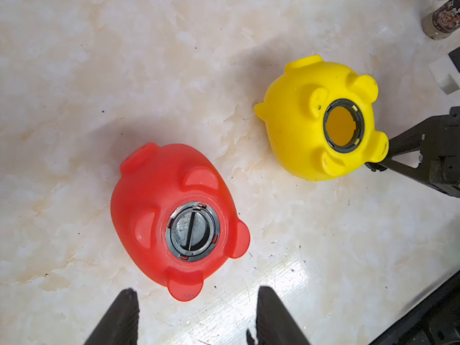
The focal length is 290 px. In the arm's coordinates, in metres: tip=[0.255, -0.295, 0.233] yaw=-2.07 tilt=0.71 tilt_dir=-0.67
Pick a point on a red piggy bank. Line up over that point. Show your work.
Red piggy bank: pixel (180, 227)
Spot straight below the gripper: (167, 255)
Offset right in the image ≈ 0.009 m
Offset up in the image ≈ 0.019 m
Image right, in the arm's axes = (cos(yaw), sin(yaw)) = (cos(-2.07), sin(-2.07)) = (-0.479, -0.878)
Image up, in the arm's axes = (-sin(yaw), cos(yaw)) = (0.878, -0.479)
Move = offset right · image right + offset up · image up = 0.009 · (-0.479, -0.878) + 0.019 · (0.878, -0.479) = (0.012, -0.017) m
Target = tip + move = (0.255, -0.295) + (0.012, -0.017) = (0.267, -0.312) m
Length of the move = √(0.012² + (-0.017)²) = 0.021 m
Lined up to begin with (within 0.02 m)? 0.021 ≥ 0.02, so no
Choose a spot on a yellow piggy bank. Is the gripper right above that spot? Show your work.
Yellow piggy bank: pixel (314, 112)
Spot straight below the gripper: (167, 255)
Offset right in the image ≈ 0.122 m
Offset up in the image ≈ 0.108 m
Image right, in the arm's axes = (cos(yaw), sin(yaw)) = (cos(-2.07), sin(-2.07)) = (-0.479, -0.878)
Image up, in the arm's axes = (-sin(yaw), cos(yaw)) = (0.878, -0.479)
Move = offset right · image right + offset up · image up = 0.122 · (-0.479, -0.878) + 0.108 · (0.878, -0.479) = (0.036, -0.159) m
Target = tip + move = (0.255, -0.295) + (0.036, -0.159) = (0.291, -0.454) m
Length of the move = √(0.036² + (-0.159)²) = 0.163 m
Lined up (within 0.02 m)? 0.163 ≥ 0.02, so no
